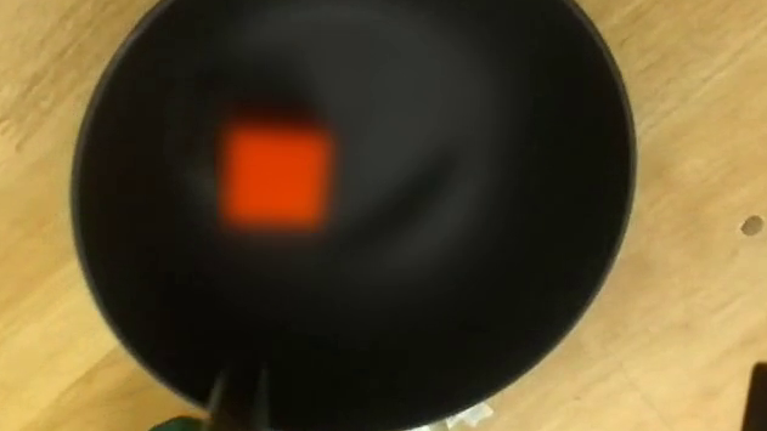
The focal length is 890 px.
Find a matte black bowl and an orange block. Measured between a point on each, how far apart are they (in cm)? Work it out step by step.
Matte black bowl: at (376, 24), depth ≈ 30.1 cm
Orange block: at (274, 152), depth ≈ 30.2 cm
Difference across the image ≈ 5.5 cm
Depth difference = 30.2 - 30.1 = 0.1 cm
Straight-line distance = √(difference across the image² + depth difference²) = √(5.5² + 0.1²) = 5.5 cm
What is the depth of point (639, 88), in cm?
33.3
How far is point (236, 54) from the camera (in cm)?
29.8
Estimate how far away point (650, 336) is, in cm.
39.4
